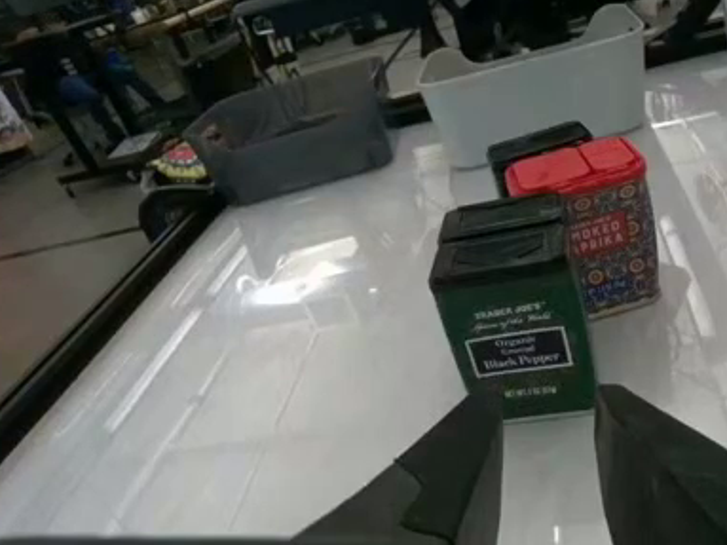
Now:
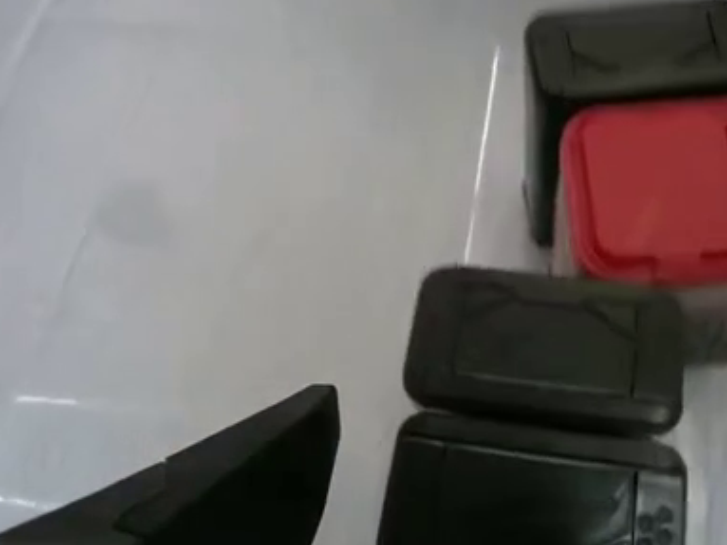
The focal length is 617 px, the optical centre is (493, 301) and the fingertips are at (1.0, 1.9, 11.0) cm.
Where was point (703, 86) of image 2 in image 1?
[565, 142]
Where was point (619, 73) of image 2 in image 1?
[528, 148]
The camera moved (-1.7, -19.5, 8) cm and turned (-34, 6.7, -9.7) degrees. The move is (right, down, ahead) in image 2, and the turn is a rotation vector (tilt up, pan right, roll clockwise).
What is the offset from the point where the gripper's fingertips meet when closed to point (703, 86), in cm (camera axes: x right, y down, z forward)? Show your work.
Same point in image 1: (565, 142)
Lens distortion: small
Corrected for the turn = (565, 142) rotated by (34, -6.7, 9.7) degrees = (584, -368)
Parallax in y = -368 - 86 = -454 px
Pixels from centre = -368 - 301 = -669 px
Depth = (focal length × move down - pixels from centre × move ahead) / parallax = (617 × (-19.5) - (-669) × 8) / (-454) = (-12031.5 - (-5352)) / (-454) = -6679.5 / (-454) = 14.7 cm
Right of the camera = (x - centre x) × depth / focal length = (703 - 493) × 14.7 / 617 = 5.0 cm
Down from the camera = (y - centre y) × depth / focal length = (86 - 301) × 14.7 / 617 = -5.1 cm
Offset = (right, down, depth) - fingertips = (5.0, -5.1, 14.7) - (1.0, 1.9, 11.0) = (4.0, -7.0, 3.7) cm
Between the fingers? no
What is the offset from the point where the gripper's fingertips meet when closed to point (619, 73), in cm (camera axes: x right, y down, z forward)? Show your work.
Same point in image 1: (528, 148)
Lens distortion: small
Corrected for the turn = (528, 148) rotated by (34, -6.7, 9.7) degrees = (531, -372)
Parallax in y = -372 - 73 = -445 px
Pixels from centre = -372 - 301 = -673 px
Depth = (focal length × move down - pixels from centre × move ahead) / parallax = (617 × (-19.5) - (-673) × 8) / (-445) = (-12031.5 - (-5384)) / (-445) = -6647.5 / (-445) = 14.9 cm
Right of the camera = (x - centre x) × depth / focal length = (619 - 493) × 14.9 / 617 = 3.0 cm
Down from the camera = (y - centre y) × depth / focal length = (73 - 301) × 14.9 / 617 = -5.5 cm
Offset = (right, down, depth) - fingertips = (3.0, -5.5, 14.9) - (1.0, 1.9, 11.0) = (2.0, -7.4, 3.9) cm
Between the fingers? no
